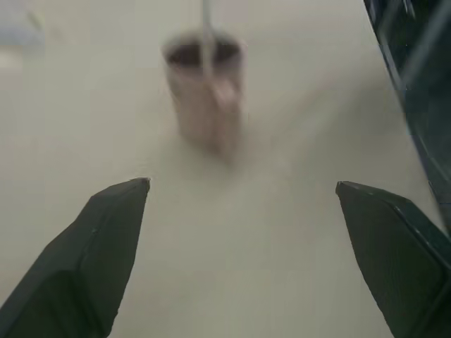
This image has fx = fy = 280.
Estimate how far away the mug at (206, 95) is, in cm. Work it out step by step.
Real size: about 7.0 cm
Edges: (172, 95), (241, 95)
Apparent size = 241 - 172 = 69 px
Depth = focal length * real size / apparent size = 280 * 7.0 / 69 = 28.4 cm
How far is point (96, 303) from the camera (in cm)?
6.2
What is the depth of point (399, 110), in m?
0.336
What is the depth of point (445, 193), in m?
0.261
